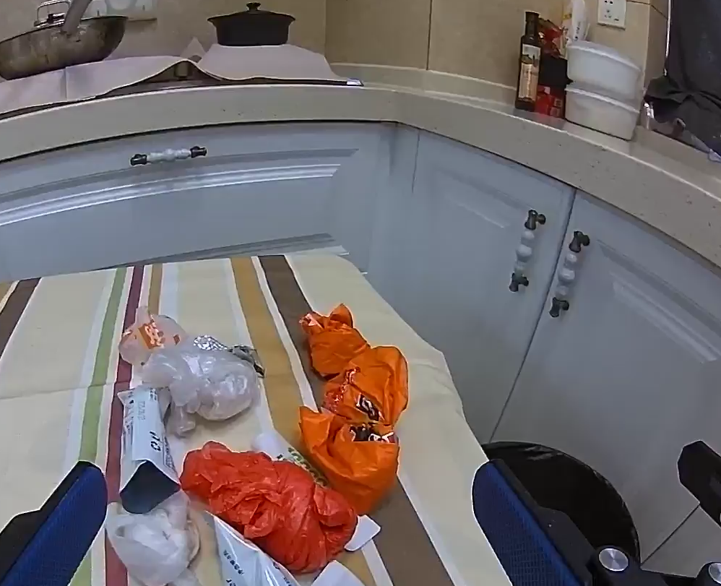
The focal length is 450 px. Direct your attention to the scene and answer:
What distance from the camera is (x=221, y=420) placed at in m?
0.27

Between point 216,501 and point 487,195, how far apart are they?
0.59 meters

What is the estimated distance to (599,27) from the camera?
2.834 feet

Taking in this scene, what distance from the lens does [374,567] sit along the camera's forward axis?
193mm

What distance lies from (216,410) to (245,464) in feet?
0.21

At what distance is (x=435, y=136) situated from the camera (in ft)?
2.36

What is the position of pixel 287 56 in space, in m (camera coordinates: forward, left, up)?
(0.804, 0.128, 0.480)

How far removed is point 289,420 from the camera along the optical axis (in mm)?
278

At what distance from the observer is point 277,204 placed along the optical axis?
2.506 feet

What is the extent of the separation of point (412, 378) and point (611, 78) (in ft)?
2.76

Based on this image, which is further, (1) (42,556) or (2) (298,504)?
(2) (298,504)

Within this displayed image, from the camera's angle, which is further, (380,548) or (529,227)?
(529,227)

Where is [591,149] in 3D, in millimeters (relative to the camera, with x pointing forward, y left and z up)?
(445, -268, 168)

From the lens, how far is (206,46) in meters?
0.99

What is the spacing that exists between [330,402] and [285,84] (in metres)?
0.57

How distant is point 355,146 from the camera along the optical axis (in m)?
0.79

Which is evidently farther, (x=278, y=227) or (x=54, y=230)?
(x=278, y=227)

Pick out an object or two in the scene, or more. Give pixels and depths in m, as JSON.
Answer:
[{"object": "wok", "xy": [55, 45], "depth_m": 0.573}, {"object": "white wad", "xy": [153, 544], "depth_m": 0.155}, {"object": "orange bag", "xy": [355, 410], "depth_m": 0.239}, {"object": "black pot", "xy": [251, 27], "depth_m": 0.812}, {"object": "crumpled red-orange bag", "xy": [272, 508], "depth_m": 0.172}]
